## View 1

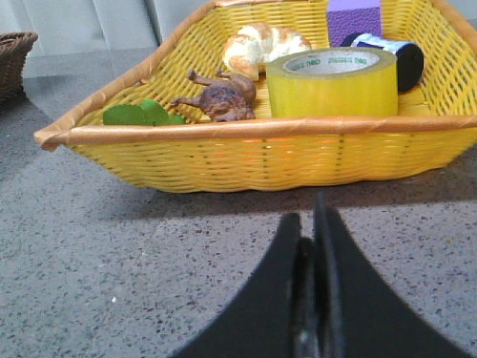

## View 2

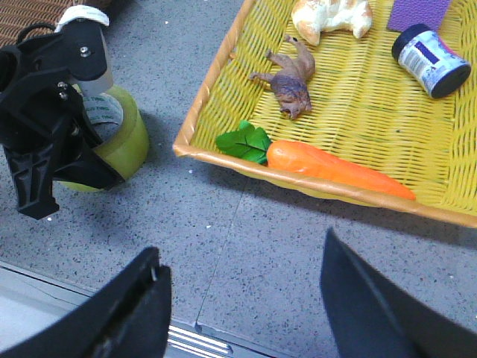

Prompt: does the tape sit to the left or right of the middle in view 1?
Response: right

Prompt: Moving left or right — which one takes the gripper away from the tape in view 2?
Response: right

